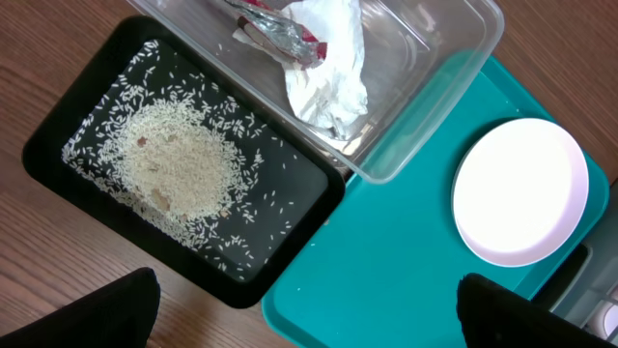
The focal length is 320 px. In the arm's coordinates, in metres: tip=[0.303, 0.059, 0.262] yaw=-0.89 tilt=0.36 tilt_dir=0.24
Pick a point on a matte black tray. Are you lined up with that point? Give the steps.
Matte black tray: pixel (140, 29)
Where the gripper would land: (271, 174)
Offset right in the picture ≈ -0.132 m
Offset up in the picture ≈ 0.150 m
Picture right, in the arm's axes = (cos(yaw), sin(yaw)) = (cos(-0.89), sin(-0.89)) = (0.629, -0.777)
Picture up, in the arm's axes = (-sin(yaw), cos(yaw)) = (0.777, 0.629)
Move = offset right · picture right + offset up · picture up = -0.132 · (0.629, -0.777) + 0.150 · (0.777, 0.629) = (0.034, 0.197) m
Target = tip + move = (0.303, 0.059) + (0.034, 0.197) = (0.337, 0.256) m
Length of the move = √(0.034² + 0.197²) = 0.200 m
Lined up (within 0.02 m)? 0.200 ≥ 0.02, so no
